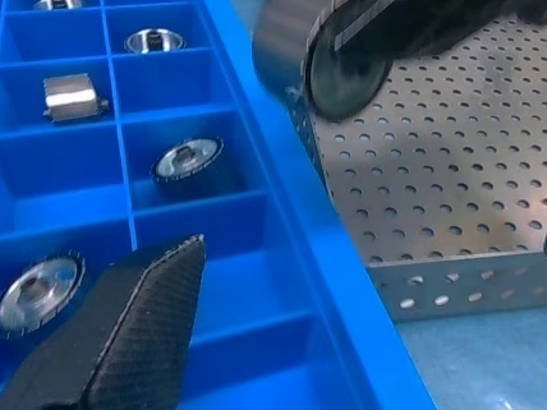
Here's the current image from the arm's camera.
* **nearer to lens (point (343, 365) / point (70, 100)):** Point (343, 365).
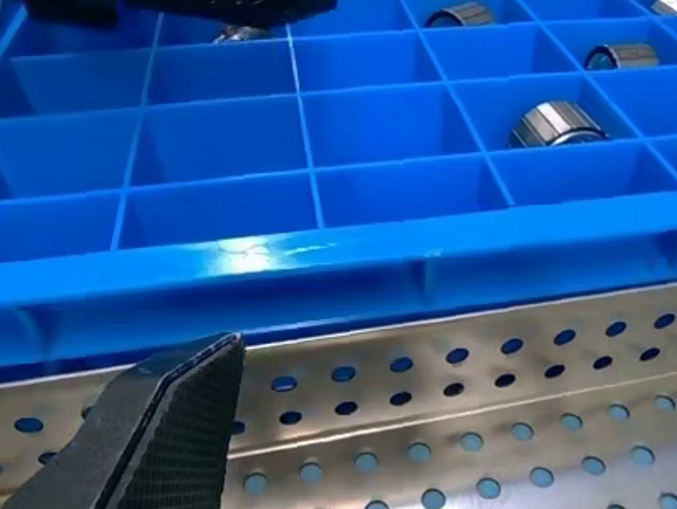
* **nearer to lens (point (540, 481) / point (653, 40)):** Point (540, 481).
